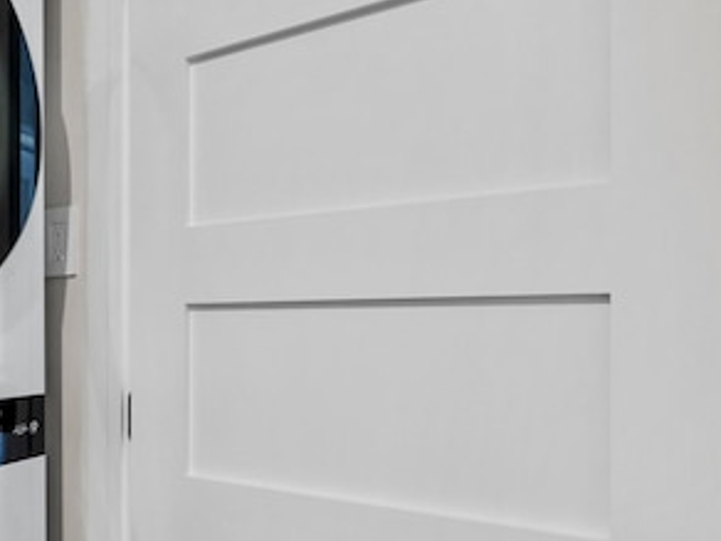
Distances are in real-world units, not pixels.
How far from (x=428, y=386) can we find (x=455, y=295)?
13 cm

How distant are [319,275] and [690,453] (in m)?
0.50

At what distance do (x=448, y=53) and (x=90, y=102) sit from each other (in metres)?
0.64

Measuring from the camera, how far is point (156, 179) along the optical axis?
132 cm

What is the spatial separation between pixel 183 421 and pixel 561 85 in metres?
0.74

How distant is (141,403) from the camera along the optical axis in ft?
4.36

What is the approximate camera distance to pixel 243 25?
1249 mm

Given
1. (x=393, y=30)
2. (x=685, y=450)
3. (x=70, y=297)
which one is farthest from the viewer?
(x=70, y=297)

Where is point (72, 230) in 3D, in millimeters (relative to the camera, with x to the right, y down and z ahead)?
(-515, -73, 1366)

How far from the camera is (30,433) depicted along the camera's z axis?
1137mm

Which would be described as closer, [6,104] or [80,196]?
[6,104]

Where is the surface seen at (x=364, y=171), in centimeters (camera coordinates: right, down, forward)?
(0, -14, 116)

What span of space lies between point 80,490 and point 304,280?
584mm

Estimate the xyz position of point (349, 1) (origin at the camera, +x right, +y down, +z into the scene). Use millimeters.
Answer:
(-23, -377, 1166)

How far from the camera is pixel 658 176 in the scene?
99 centimetres

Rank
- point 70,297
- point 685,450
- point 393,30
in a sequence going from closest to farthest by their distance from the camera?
point 685,450 → point 393,30 → point 70,297

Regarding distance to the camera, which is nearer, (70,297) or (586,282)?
(586,282)

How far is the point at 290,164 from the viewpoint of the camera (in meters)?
1.21

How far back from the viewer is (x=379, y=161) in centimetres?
115

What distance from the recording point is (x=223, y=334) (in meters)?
1.26

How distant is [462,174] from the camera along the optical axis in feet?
3.59

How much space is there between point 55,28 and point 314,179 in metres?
0.62

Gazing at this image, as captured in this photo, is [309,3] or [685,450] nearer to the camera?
[685,450]
